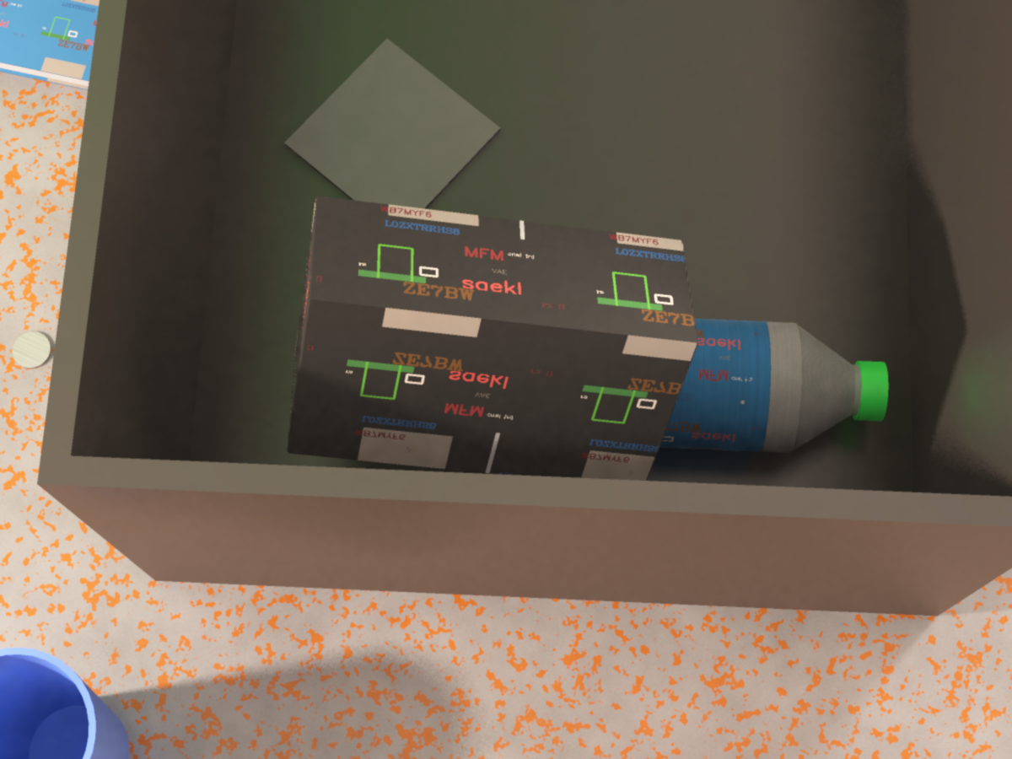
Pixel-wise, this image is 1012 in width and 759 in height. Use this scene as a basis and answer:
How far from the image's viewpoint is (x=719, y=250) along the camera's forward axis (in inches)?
35.98

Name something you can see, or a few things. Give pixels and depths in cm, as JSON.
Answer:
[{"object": "box", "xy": [487, 343], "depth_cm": 71.0}]

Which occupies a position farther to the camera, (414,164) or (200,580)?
(414,164)

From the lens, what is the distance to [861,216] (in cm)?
91.9

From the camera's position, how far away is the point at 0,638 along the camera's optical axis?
0.861 m

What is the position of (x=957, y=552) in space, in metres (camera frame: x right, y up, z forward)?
(0.188, -0.072, 0.702)

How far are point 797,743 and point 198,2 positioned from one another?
480mm

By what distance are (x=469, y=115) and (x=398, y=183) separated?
5.6 cm

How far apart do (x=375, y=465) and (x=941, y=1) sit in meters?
0.374

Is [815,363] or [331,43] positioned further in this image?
[331,43]

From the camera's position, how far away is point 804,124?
3.066 feet

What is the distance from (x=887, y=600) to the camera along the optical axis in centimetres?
82.1

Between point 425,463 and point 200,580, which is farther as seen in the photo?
point 200,580

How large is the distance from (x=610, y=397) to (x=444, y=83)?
0.915 feet

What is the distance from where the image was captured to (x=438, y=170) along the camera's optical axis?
92.5cm

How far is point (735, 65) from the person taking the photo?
945 millimetres

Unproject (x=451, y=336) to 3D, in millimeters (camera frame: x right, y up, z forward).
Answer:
(-23, 18, 707)

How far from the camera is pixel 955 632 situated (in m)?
0.857
